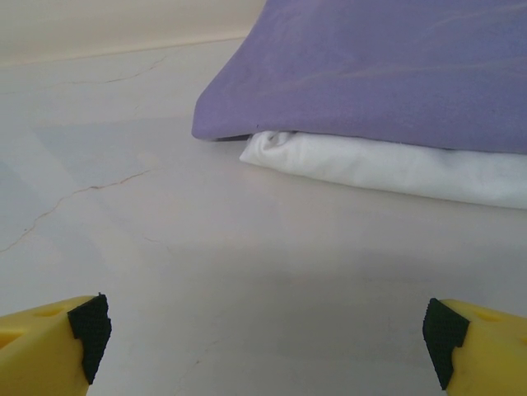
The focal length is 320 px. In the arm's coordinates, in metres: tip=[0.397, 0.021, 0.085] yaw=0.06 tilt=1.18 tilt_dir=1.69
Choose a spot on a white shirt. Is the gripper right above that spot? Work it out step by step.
White shirt: pixel (370, 165)
Going straight down, the gripper lands at: (288, 373)
Error right in the image: about 0.058 m
Error up in the image: about 0.110 m
Image right, in the arm's axes = (cos(yaw), sin(yaw)) = (cos(0.06), sin(0.06)) = (0.998, 0.060)
Image up, in the arm's axes = (-sin(yaw), cos(yaw)) = (-0.060, 0.998)
Move = error right * image right + error up * image up = 0.058 * (0.998, 0.060) + 0.110 * (-0.060, 0.998) = (0.051, 0.113) m
Goal = tip + move = (0.397, 0.021) + (0.051, 0.113) = (0.448, 0.134) m
Length of the move = sqrt(0.051^2 + 0.113^2) = 0.124 m
Lined up (within 0.02 m)? 0.124 >= 0.02, so no
